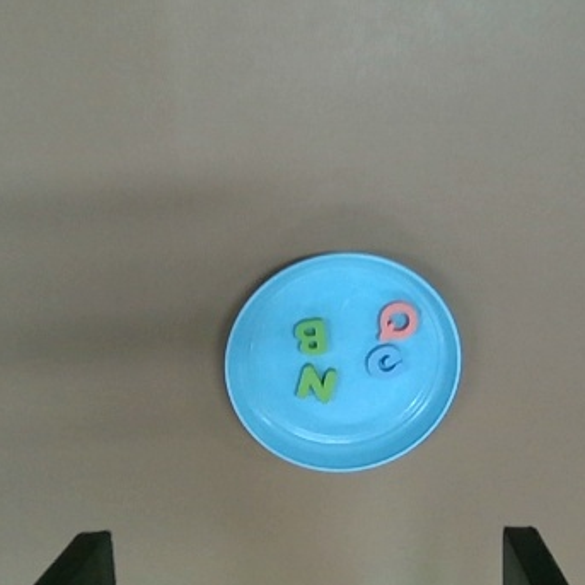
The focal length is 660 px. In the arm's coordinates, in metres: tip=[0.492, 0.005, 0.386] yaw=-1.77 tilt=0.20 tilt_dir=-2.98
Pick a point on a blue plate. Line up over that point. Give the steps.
Blue plate: at (341, 435)
Spot straight below the gripper: (299, 231)
Offset right in the image ≈ 0.032 m
Offset up in the image ≈ -0.185 m
Image right, in the arm's axes = (cos(yaw), sin(yaw)) = (cos(-1.77), sin(-1.77)) = (-0.198, -0.980)
Image up, in the arm's axes = (-sin(yaw), cos(yaw)) = (0.980, -0.198)
Move = offset right × image right + offset up × image up = 0.032 × (-0.198, -0.980) + (-0.185) × (0.980, -0.198) = (-0.188, 0.005) m
Goal = tip + move = (0.492, 0.005) + (-0.188, 0.005) = (0.304, 0.010) m
Distance to move = √((-0.188)² + 0.005²) = 0.188 m
Lined up to begin with (within 0.02 m)? 0.188 ≥ 0.02, so no
